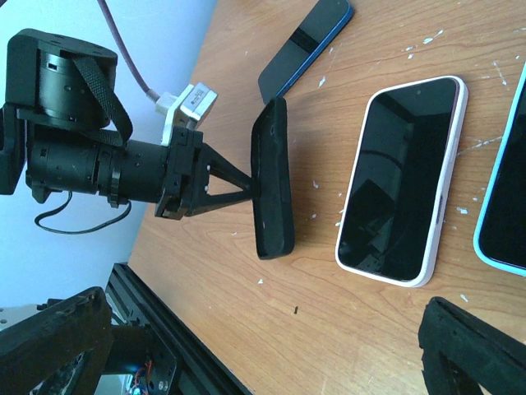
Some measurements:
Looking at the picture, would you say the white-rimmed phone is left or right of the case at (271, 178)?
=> Right.
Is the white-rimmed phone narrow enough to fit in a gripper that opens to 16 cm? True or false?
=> True.
